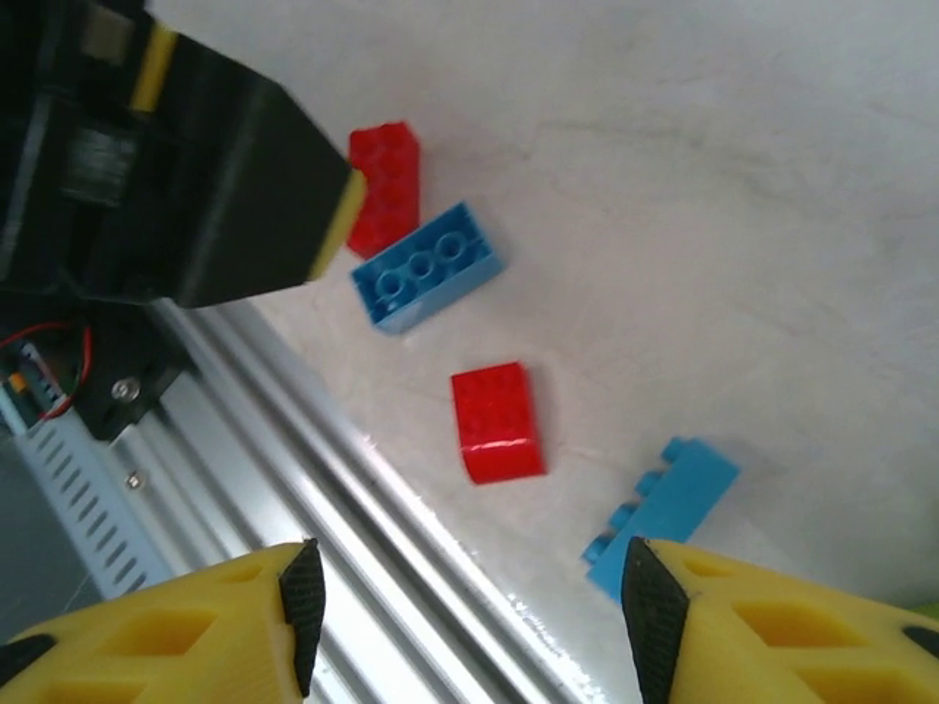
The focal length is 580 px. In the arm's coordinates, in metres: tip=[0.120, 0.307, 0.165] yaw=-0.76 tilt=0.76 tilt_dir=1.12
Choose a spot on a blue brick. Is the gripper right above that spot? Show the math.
Blue brick: at (663, 499)
Where the gripper would land: (576, 530)
Offset right in the image ≈ 0.034 m
Offset up in the image ≈ 0.012 m
Image right, in the arm's axes = (cos(yaw), sin(yaw)) = (cos(-0.76), sin(-0.76)) = (0.725, -0.689)
Image up, in the arm's axes = (-sin(yaw), cos(yaw)) = (0.689, 0.725)
Move = offset right × image right + offset up × image up = 0.034 × (0.725, -0.689) + 0.012 × (0.689, 0.725) = (0.033, -0.015) m
New position = tip + move = (0.120, 0.307) + (0.033, -0.015) = (0.153, 0.292) m
Length of the move = √(0.033² + (-0.015)²) = 0.036 m
Lined up (within 0.02 m)? 0.036 ≥ 0.02, so no
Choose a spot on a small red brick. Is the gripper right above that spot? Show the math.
Small red brick: at (498, 423)
Where the gripper would land: (576, 530)
Offset right in the image ≈ -0.027 m
Offset up in the image ≈ 0.043 m
Image right, in the arm's axes = (cos(yaw), sin(yaw)) = (cos(-0.76), sin(-0.76)) = (0.725, -0.689)
Image up, in the arm's axes = (-sin(yaw), cos(yaw)) = (0.689, 0.725)
Move = offset right × image right + offset up × image up = -0.027 × (0.725, -0.689) + 0.043 × (0.689, 0.725) = (0.010, 0.050) m
New position = tip + move = (0.120, 0.307) + (0.010, 0.050) = (0.130, 0.357) m
Length of the move = √(0.010² + 0.050²) = 0.051 m
Lined up (within 0.02 m)? 0.051 ≥ 0.02, so no
